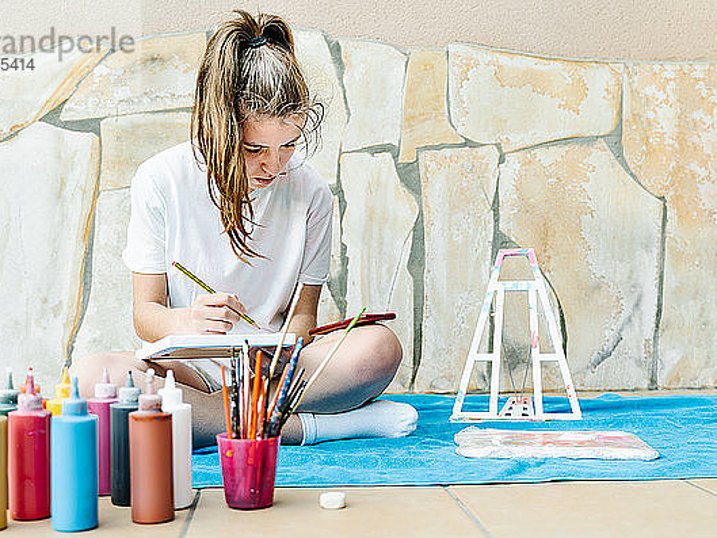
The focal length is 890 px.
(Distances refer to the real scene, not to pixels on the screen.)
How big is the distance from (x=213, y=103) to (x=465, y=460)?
71 cm

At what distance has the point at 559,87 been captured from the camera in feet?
7.92

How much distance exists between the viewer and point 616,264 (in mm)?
2410

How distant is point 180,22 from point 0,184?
65 cm

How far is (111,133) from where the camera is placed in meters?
2.36

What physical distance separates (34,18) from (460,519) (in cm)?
191

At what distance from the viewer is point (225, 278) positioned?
1.63 m

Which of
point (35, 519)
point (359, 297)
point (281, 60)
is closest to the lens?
point (35, 519)

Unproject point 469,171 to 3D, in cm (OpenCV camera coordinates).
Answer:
(30, -26, 239)

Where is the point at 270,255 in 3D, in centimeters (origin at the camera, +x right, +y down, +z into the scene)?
(-17, -3, 166)

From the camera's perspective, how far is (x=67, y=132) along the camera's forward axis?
2.35 metres

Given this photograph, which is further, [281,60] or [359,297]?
[359,297]

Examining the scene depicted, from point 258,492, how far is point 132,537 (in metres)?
0.17

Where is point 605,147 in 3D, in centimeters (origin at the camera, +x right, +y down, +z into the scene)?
(67, -33, 242)

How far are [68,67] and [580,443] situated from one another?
1.68m

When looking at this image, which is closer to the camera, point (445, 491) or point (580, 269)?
point (445, 491)

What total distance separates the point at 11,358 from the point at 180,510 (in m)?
1.41

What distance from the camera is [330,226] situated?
5.61 ft

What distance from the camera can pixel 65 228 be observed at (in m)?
2.34

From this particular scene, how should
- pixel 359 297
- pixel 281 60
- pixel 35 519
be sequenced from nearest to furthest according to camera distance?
pixel 35 519 → pixel 281 60 → pixel 359 297

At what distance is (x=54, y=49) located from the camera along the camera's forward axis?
2370 mm

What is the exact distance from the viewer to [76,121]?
2355 millimetres

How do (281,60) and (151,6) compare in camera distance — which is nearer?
(281,60)
